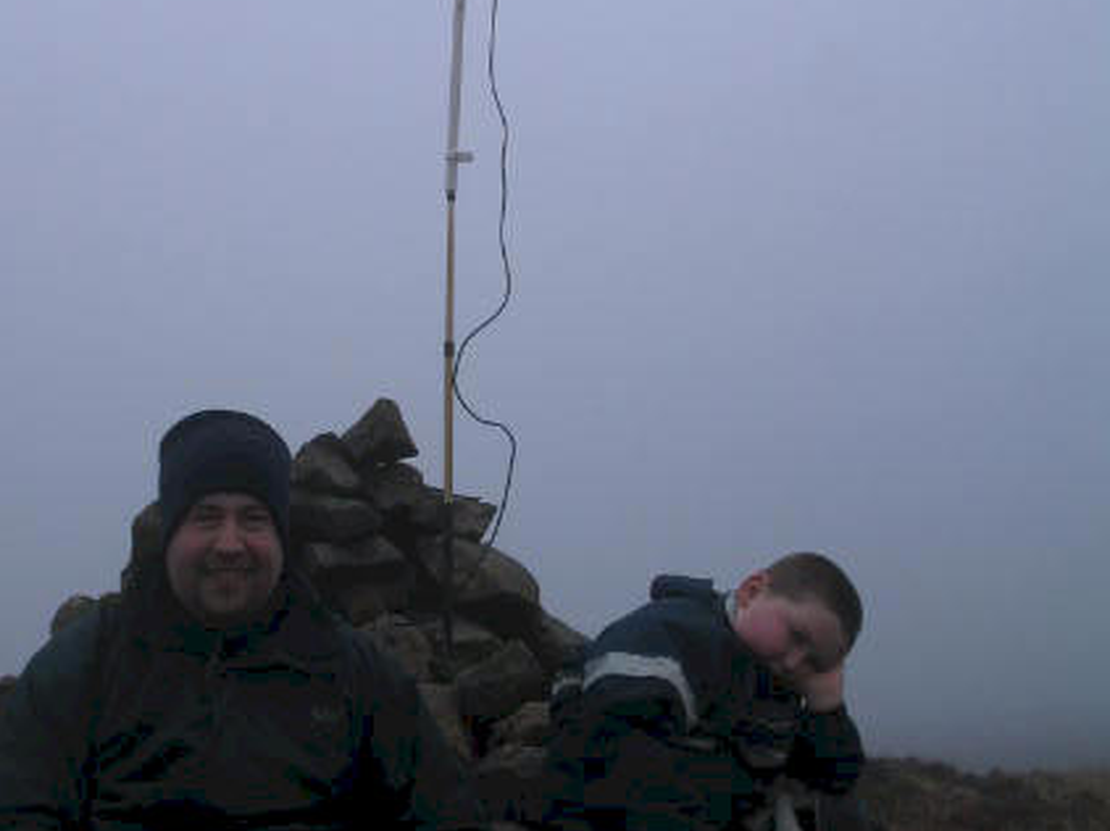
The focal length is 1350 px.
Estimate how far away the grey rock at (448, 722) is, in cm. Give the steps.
Opposite edges: (431, 682), (468, 762)
Physical size ~ 41.0 cm
Size in the image = sqrt((468 - 431)**2 + (762 - 682)**2) = 88 px
Depth = focal length * physical size / size in the image = 1350 * 41.0 / 88 = 629.0 cm
